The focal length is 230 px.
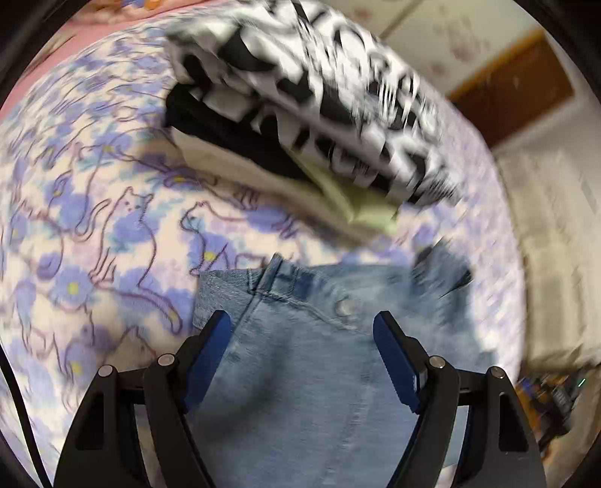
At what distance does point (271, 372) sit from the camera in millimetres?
187

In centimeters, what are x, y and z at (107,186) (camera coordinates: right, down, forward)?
(-20.2, -7.2, 17.3)

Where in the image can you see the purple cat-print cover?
(94, 233)

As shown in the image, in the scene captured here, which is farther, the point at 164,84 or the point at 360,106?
the point at 164,84

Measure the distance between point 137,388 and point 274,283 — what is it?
0.535 feet

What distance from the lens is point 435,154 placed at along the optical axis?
193 mm

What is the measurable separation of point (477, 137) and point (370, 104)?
1.34m

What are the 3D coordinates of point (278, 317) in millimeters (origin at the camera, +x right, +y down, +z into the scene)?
(-19, 57, 206)

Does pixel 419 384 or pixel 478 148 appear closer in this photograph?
pixel 419 384

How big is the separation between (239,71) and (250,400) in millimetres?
253

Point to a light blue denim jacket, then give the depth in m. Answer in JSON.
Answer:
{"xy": [311, 360], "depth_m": 0.205}

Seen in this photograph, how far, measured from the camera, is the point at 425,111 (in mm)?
243

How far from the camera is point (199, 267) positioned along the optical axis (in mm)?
201

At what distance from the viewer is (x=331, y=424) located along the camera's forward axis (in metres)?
0.19

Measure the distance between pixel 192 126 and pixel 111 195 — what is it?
0.11m

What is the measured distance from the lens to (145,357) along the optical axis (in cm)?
15.5

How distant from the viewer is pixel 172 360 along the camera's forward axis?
68 millimetres

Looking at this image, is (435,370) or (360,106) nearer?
(435,370)

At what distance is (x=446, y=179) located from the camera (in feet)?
0.58
